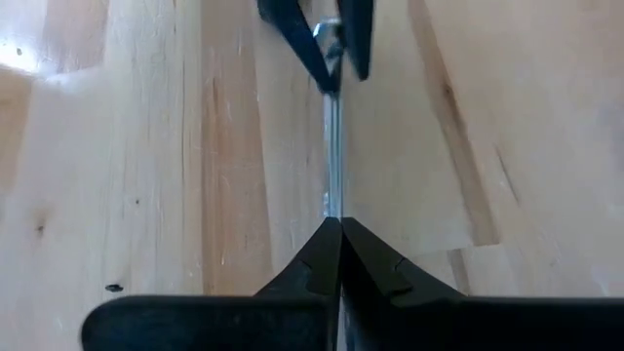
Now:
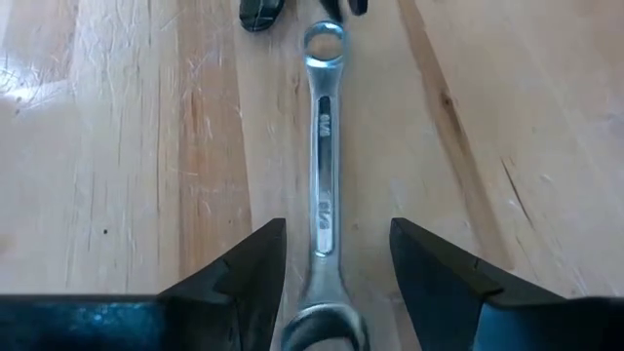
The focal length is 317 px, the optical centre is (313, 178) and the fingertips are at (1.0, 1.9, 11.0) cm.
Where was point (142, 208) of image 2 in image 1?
[169, 180]
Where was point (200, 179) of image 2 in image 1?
[220, 157]
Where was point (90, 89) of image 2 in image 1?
[121, 74]
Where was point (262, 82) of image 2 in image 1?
[278, 69]
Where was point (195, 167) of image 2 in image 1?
[216, 146]
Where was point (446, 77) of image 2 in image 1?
[447, 69]
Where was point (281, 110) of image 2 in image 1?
[295, 96]
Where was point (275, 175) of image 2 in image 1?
[288, 155]
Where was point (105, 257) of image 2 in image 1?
[137, 225]
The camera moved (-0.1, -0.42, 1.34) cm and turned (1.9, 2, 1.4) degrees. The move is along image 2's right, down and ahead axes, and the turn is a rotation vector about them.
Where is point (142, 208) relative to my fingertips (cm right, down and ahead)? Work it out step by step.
Match in image 1: (169, 180)
Lens distortion: small
Corrected for the turn = (169, 180) rotated by (-1.9, -2, -1.4) degrees = (156, 194)
Parallax in x = 156 - 142 = 14 px
Pixels from centre = 156 - 313 = -157 px
Depth = (focal length * move right - pixels from centre * move ahead) / parallax = (317 * (-0.1) - (-157) * 1.34) / 14 = (-31.7 - (-210.38)) / 14 = 178.68 / 14 = 12.8 cm
Right of the camera = (x - centre x) * depth / focal length = (142 - 313) * 12.8 / 317 = -6.9 cm
Down from the camera = (y - centre y) * depth / focal length = (208 - 178) * 12.8 / 317 = 1.2 cm
From the fingertips = (right, down, depth) - fingertips = (-6.9, 1.2, 12.8) - (1.0, 1.9, 11.0) = (-7.9, -0.7, 1.8) cm
Would the fingertips close on that exact spot? no
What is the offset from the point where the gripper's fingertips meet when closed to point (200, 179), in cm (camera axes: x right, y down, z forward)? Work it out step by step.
Match in image 1: (220, 157)
Lens distortion: small
Corrected for the turn = (220, 157) rotated by (-1.9, -2, -1.4) degrees = (208, 170)
Parallax in y = 170 - 179 = -9 px, too small to triangulate
Depth: about 12.9 cm
Right of the camera = (x - centre x) * depth / focal length = (200 - 313) * 12.9 / 317 = -4.6 cm
Down from the camera = (y - centre y) * depth / focal length = (179 - 178) * 12.9 / 317 = 0.0 cm
From the fingertips = (right, down, depth) - fingertips = (-4.6, 0.0, 12.9) - (1.0, 1.9, 11.0) = (-5.6, -1.9, 1.9) cm
Would the fingertips close on that exact spot? no
